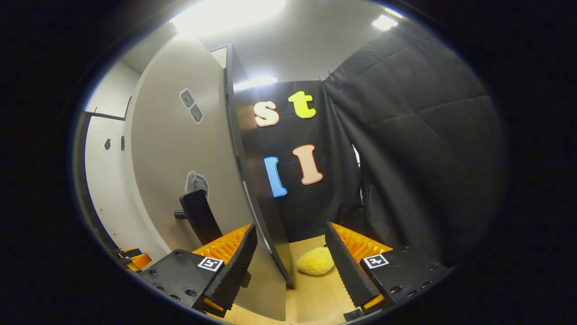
Question: The surface at (340,165) is how far from the surface at (348,128)?
[A] 324 mm [B] 150 mm
Answer: A

Question: Need depth of the surface at (268,225) from the camera.
[A] 116 mm [B] 335 mm [C] 197 mm
Answer: B

Question: The surface at (407,193) farther than the surface at (261,224) by?
[A] 474 mm [B] 939 mm [C] 1860 mm [D] 240 mm
Answer: D

Question: Find the depth of the surface at (359,164).
[A] 459 mm [B] 2056 mm [C] 217 mm [D] 972 mm
Answer: D

